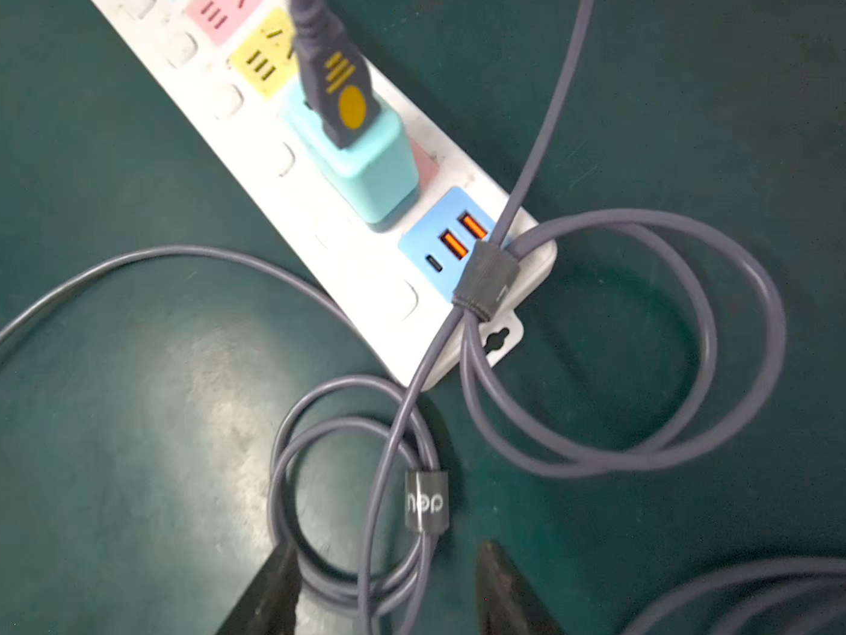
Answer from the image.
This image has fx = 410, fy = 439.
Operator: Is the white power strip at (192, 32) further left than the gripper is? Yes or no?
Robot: yes
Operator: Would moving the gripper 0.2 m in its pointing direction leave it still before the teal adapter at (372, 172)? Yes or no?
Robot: no
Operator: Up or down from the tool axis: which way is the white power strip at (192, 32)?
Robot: Up.
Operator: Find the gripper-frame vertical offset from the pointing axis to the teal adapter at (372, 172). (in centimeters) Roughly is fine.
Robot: 7 cm up.
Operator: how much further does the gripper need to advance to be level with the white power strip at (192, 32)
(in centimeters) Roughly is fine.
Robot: Roughly 19 cm.
